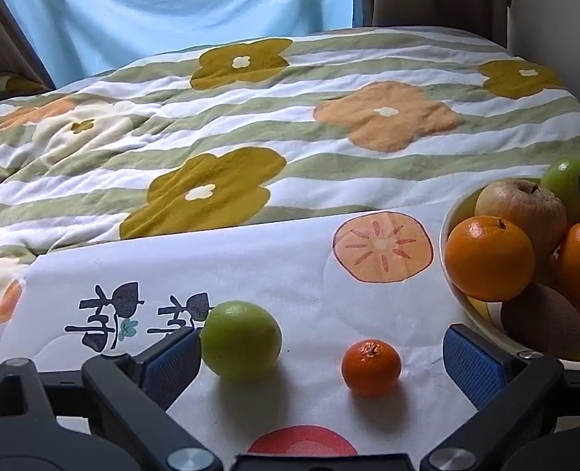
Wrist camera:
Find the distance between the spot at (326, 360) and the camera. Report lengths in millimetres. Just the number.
292
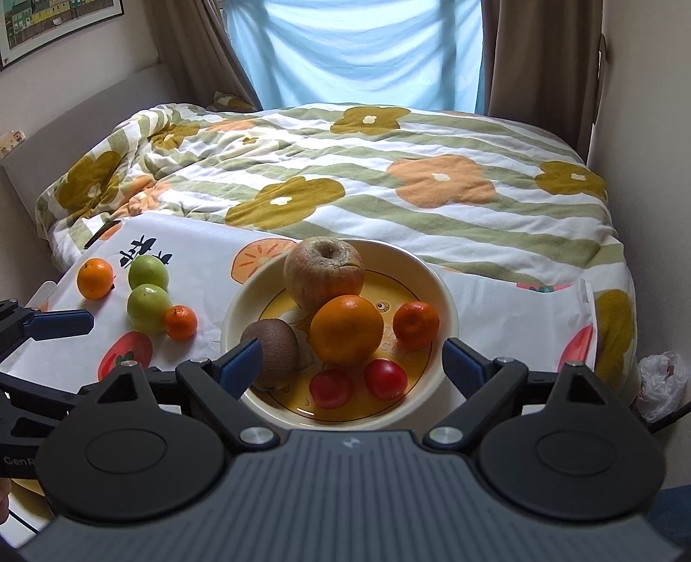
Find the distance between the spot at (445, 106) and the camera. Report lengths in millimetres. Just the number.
1361
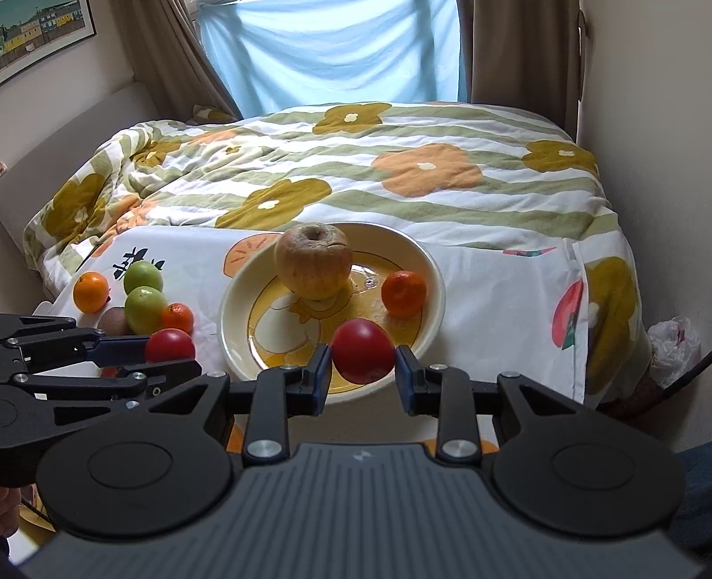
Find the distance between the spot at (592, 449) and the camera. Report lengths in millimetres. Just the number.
48
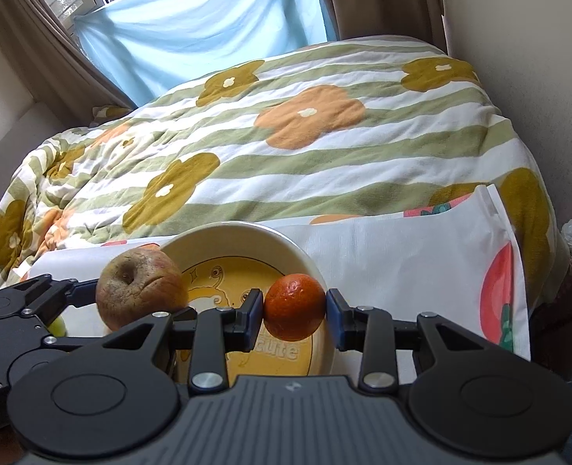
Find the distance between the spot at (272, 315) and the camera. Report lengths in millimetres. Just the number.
135
